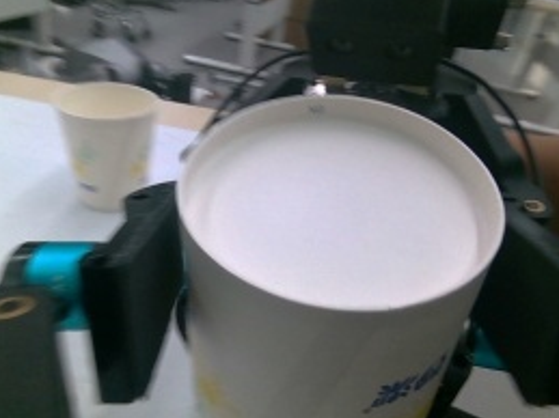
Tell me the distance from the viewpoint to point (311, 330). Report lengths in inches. 2.6 in
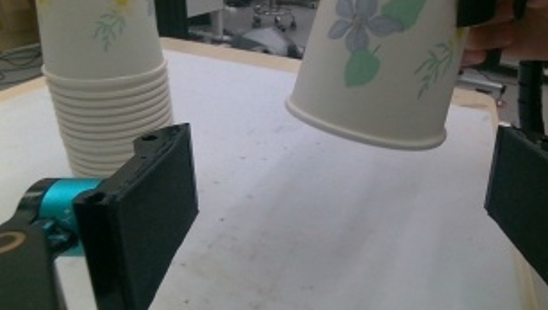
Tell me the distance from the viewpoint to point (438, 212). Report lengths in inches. 11.5 in
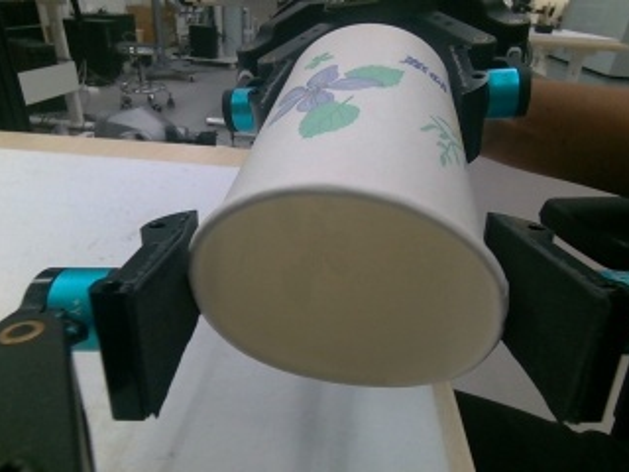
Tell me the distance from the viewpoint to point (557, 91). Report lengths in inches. 10.9 in
